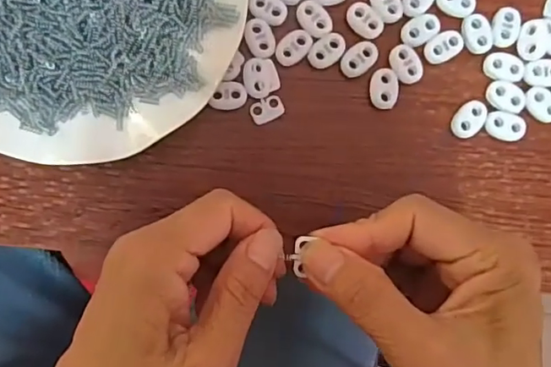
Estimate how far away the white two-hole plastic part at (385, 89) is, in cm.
29.4
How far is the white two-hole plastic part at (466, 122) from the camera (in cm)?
29.5
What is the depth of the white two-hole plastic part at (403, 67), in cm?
29.4
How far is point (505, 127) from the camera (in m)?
0.292
